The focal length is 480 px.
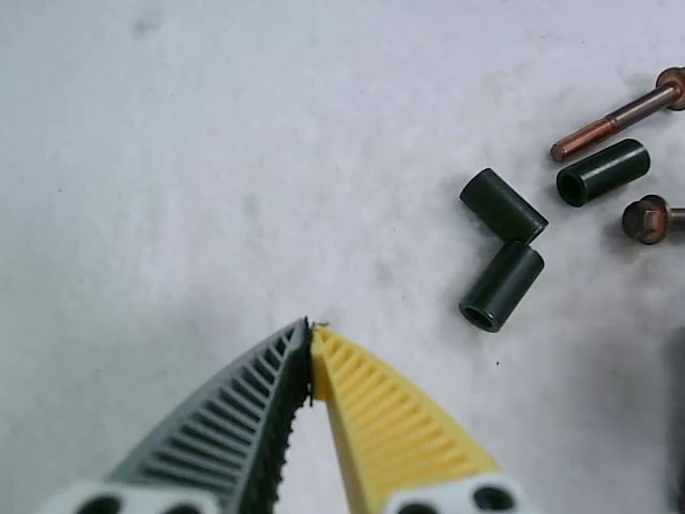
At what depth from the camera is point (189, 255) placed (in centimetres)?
20.4

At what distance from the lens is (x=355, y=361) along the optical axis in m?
0.12

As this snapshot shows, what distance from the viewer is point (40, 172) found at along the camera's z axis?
0.726 ft

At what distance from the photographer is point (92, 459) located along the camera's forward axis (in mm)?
173

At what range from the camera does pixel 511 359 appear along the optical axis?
0.606 ft

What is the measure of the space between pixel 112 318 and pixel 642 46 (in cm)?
27.7

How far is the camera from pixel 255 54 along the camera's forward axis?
0.25m

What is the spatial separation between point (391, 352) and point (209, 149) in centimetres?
12.5

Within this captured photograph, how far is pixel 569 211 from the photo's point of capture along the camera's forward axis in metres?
0.21

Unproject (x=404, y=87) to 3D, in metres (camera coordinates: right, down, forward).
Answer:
(0.029, -0.083, 0.235)

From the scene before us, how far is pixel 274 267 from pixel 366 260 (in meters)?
0.04

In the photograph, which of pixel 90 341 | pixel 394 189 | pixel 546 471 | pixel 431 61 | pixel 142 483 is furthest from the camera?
pixel 431 61

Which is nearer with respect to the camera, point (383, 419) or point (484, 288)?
point (383, 419)

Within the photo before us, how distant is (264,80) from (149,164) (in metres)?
0.07

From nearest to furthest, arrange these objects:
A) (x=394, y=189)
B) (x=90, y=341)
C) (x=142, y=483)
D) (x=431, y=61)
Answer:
(x=142, y=483) < (x=90, y=341) < (x=394, y=189) < (x=431, y=61)

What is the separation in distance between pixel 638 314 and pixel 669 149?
0.08 meters

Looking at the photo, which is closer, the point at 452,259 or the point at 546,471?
the point at 546,471

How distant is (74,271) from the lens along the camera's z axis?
0.20 metres

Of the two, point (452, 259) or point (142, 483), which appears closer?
point (142, 483)

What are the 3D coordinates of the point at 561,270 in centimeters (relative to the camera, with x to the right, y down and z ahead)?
(8.8, 0.5, 19.8)

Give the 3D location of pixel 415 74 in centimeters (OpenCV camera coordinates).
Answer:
(3.5, -9.0, 23.8)

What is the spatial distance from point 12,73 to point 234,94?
117 millimetres

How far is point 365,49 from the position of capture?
24.5cm
